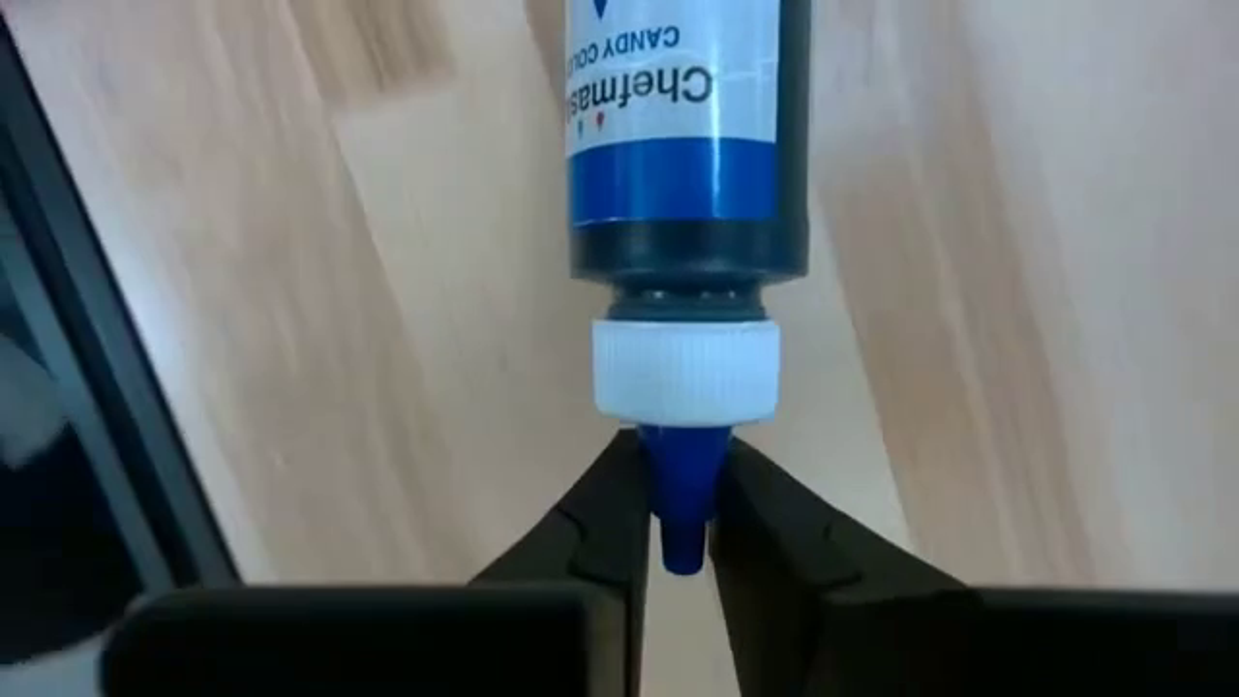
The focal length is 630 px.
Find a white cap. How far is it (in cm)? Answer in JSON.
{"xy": [686, 374], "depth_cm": 8.3}
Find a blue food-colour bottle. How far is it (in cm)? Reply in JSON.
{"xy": [686, 93], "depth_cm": 7.8}
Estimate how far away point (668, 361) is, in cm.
8.3
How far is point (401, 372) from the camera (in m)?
0.13
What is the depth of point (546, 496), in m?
0.13
